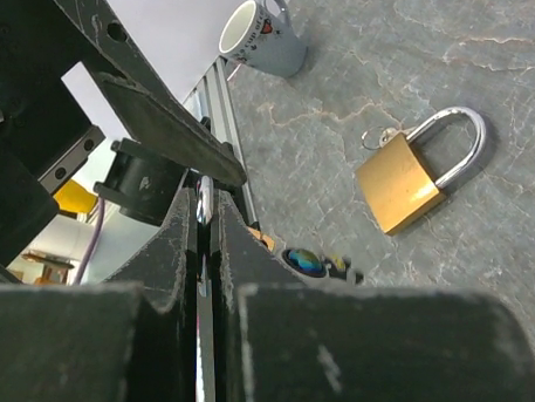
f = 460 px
length of the brass padlock: 9.8 cm
camera-to-brass padlock distance: 33.4 cm
